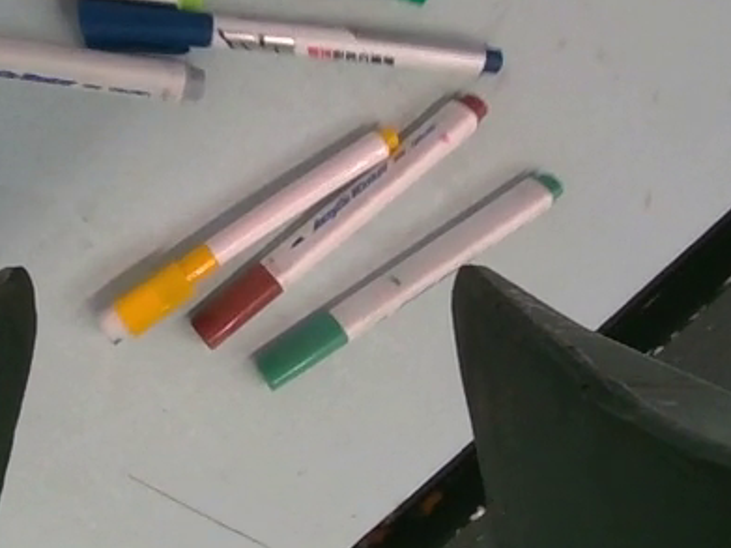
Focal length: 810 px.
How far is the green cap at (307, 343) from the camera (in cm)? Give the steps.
Actual span ≈ 3.1 cm
Edges: (260, 373), (339, 324)
Span in pixels = √((339 - 260)² + (373 - 324)²) = 93 px
Distance from the camera = focal length · actual span / span in pixels = 810 · 3.1 / 93 = 27.0 cm
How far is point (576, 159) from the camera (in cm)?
29.1
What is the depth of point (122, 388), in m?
0.261
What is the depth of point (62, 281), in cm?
25.5
